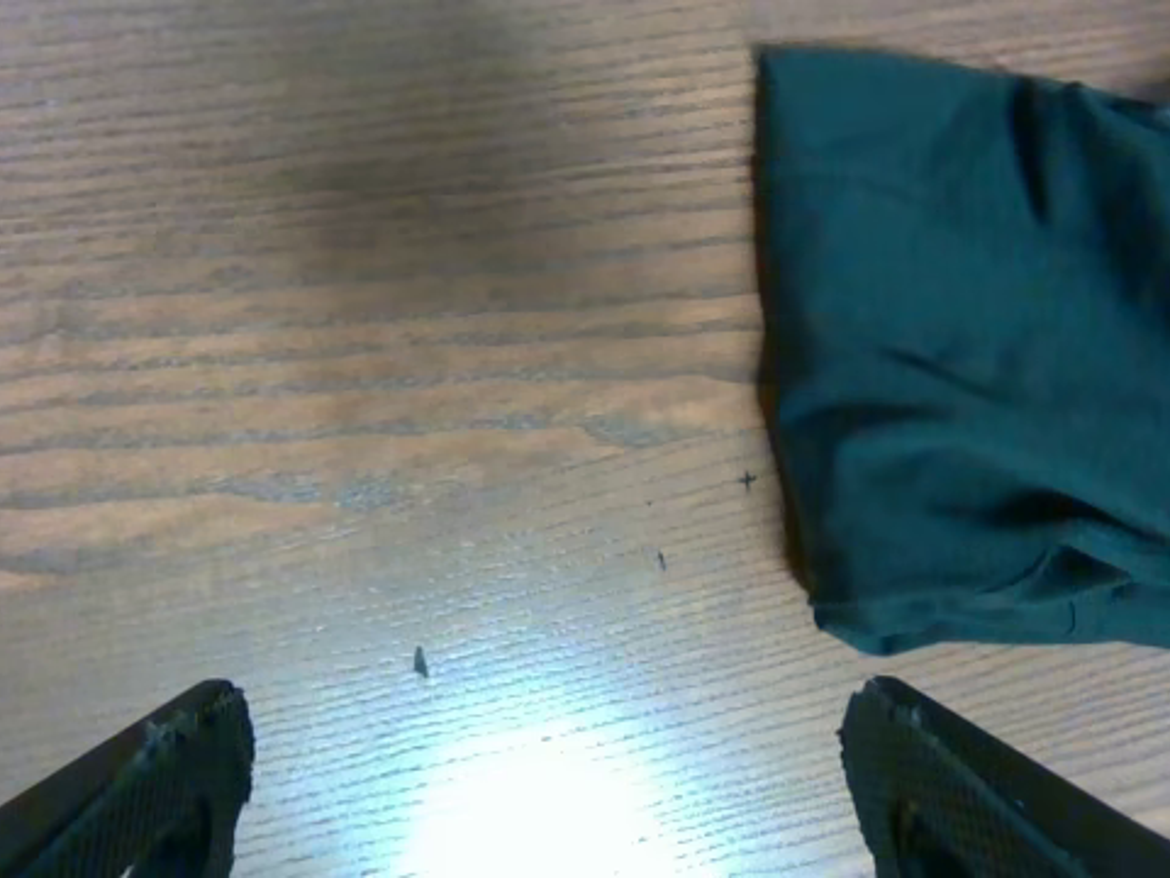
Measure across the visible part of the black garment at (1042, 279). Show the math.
True span ≈ 19.3 cm
Edge pixels: (1042, 81), (1042, 642)
Span in the image = 642 - 81 = 561 px
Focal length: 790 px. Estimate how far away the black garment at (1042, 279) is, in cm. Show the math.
Depth = focal length × true span / span in the image = 790 × 19.3 / 561 = 27.2 cm
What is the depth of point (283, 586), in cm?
23.7
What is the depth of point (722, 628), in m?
0.254
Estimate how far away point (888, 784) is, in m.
0.085
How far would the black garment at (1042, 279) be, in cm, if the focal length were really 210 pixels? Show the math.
Depth = focal length × true span / span in the image = 210 × 19.3 / 561 = 7.2 cm
